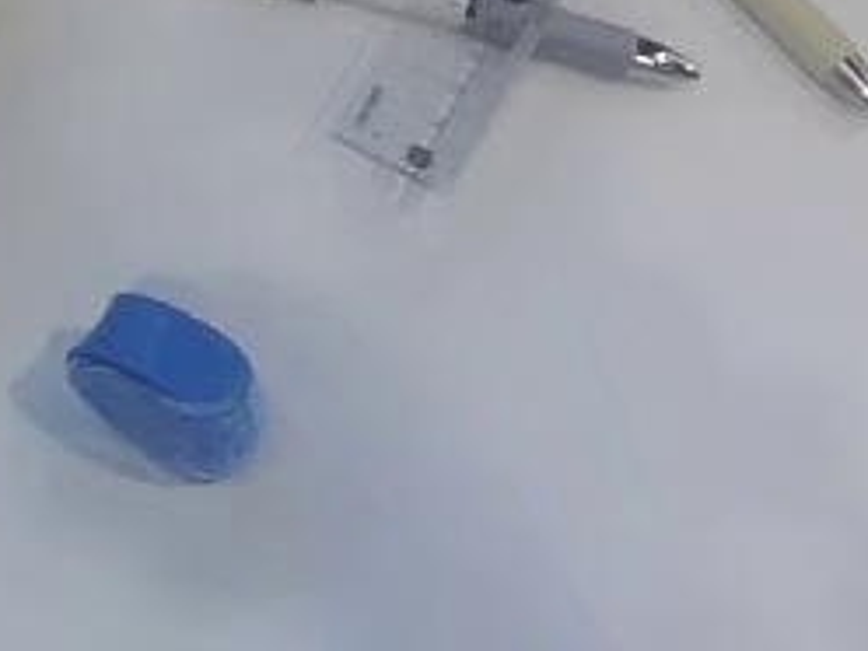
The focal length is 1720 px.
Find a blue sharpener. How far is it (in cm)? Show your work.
Pixel: (159, 372)
Opposite edges: (99, 323), (249, 449)
Size in pixels = √((249 − 99)² + (449 − 323)²) = 196 px
True size ≈ 3.9 cm
Distance = focal length × true size / size in pixels = 1720 × 3.9 / 196 = 34.2 cm
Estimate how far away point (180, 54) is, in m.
0.39
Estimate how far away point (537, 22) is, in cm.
39.7
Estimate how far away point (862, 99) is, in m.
0.40
